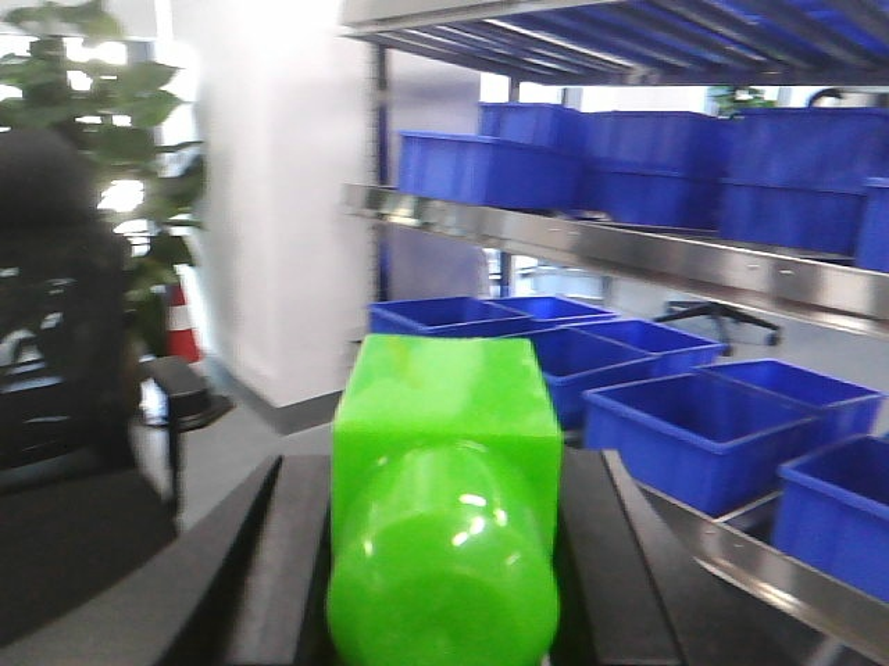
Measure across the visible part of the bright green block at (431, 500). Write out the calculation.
Physical span: about 3.0 cm
Opposite edges: (331, 499), (557, 503)
Span in the image = sqrt((557 - 331)^2 + (503 - 499)^2) = 226 px
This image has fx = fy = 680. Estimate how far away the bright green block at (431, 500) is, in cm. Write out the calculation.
Distance = focal length * physical span / span in the image = 680 * 3.0 / 226 = 9.0 cm
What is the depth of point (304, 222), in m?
2.123
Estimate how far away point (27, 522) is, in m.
1.316
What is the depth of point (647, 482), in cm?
146.9
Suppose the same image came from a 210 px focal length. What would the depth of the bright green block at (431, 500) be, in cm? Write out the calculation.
Distance = focal length * physical span / span in the image = 210 * 3.0 / 226 = 2.8 cm
